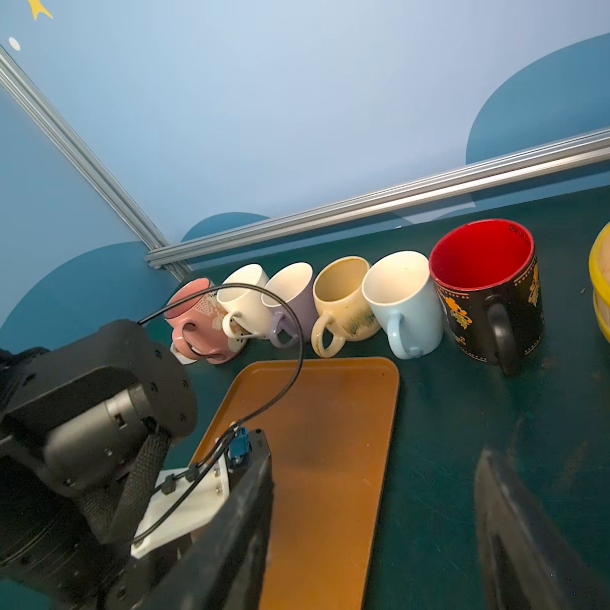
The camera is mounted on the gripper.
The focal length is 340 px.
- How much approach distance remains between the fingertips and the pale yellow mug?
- Around 31.6 cm.
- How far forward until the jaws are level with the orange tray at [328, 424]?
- Around 23.5 cm.
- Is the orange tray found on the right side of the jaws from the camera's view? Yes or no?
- No.
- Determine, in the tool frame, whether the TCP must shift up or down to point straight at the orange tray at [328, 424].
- Down.
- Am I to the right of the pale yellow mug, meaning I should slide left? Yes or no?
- Yes.
